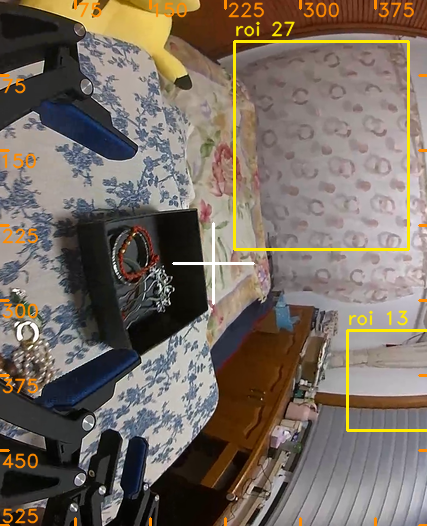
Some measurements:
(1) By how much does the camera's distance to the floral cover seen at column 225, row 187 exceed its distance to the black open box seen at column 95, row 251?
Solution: ~83.5cm
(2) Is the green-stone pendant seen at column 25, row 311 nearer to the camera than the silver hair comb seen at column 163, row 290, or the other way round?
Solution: The green-stone pendant
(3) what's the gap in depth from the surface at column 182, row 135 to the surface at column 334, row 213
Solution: ~113.2cm
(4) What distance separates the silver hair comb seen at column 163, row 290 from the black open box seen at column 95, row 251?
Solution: ~12.2cm
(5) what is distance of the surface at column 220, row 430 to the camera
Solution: ~113.4cm
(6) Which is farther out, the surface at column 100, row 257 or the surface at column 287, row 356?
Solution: The surface at column 287, row 356
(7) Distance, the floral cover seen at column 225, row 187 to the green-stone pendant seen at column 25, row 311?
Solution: ~97.2cm
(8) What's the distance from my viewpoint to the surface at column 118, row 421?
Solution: ~23.4cm
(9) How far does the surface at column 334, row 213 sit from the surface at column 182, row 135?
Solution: ~158.5cm
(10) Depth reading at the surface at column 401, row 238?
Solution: ~151.0cm
